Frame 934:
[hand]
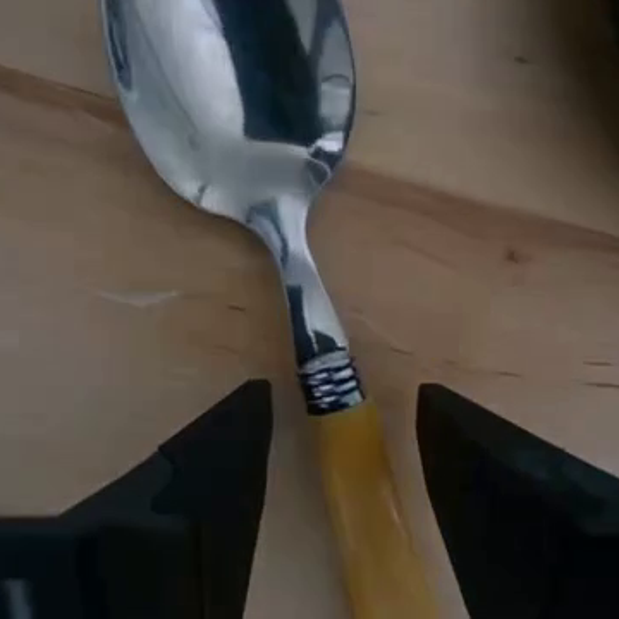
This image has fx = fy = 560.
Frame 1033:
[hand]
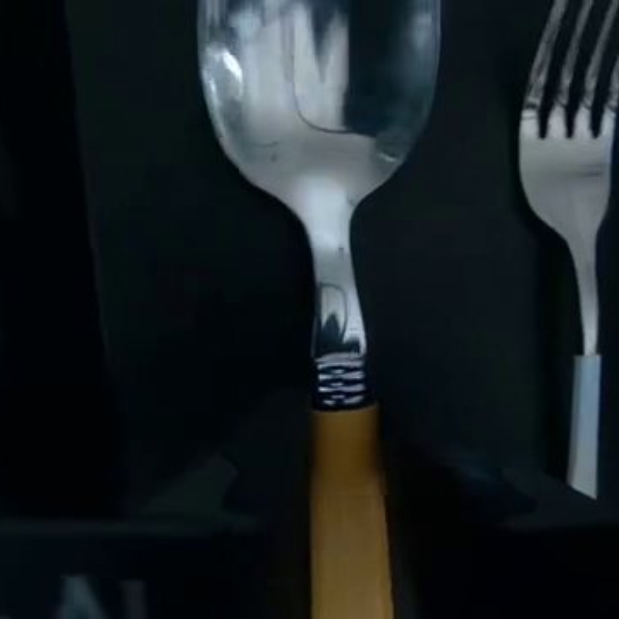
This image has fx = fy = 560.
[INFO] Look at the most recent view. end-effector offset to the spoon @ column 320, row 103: Left by 0.6 centimeters, up by 5.7 centimeters, forward by 0.7 centimeters
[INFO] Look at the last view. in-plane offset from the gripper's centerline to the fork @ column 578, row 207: Right by 4.7 centimeters, up by 3.8 centimeters
